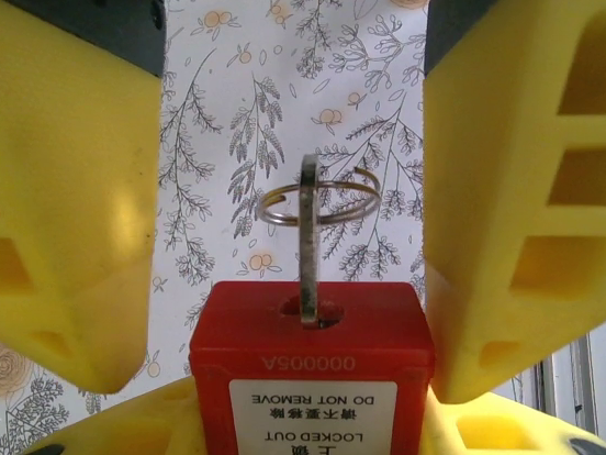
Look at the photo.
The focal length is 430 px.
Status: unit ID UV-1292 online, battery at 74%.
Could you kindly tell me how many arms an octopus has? Eight arms
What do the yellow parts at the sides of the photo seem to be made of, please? They seem to be made of smooth moulded plastic or rubber.
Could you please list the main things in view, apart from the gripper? There is a red lockout padlock with a label, a key with a metal ring, and a white surface with a plant pattern.
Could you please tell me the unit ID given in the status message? The unit ID is UV-1292.
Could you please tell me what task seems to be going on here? The gripper seems to be grasping or handling a red padlock that has a key in it.
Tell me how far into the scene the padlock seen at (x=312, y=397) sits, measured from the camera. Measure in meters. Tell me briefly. Close to 0.067 m.
